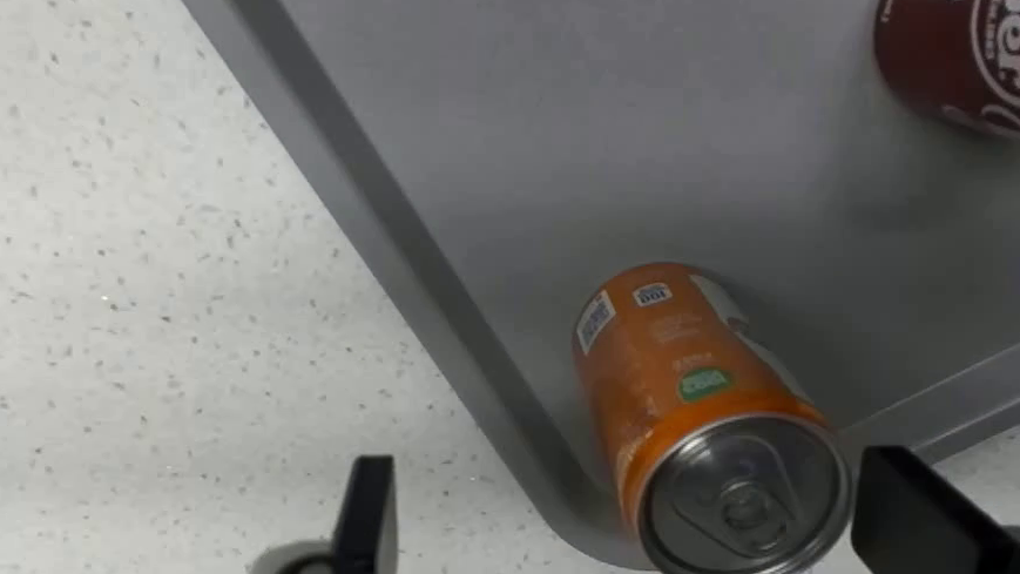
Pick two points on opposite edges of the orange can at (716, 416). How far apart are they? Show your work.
Physical span: about 5.1 cm
Opposite edges: (613, 494), (778, 371)
Apparent span = sqrt((778 - 613)^2 + (494 - 371)^2) = 206 px
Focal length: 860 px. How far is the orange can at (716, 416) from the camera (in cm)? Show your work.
Distance from the camera = focal length * physical span / apparent span = 860 * 5.1 / 206 = 21.3 cm
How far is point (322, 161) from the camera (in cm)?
25.5
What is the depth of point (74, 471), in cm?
32.2
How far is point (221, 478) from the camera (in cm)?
32.6
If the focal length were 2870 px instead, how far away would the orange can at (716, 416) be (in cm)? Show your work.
Distance from the camera = focal length * physical span / apparent span = 2870 * 5.1 / 206 = 71.1 cm
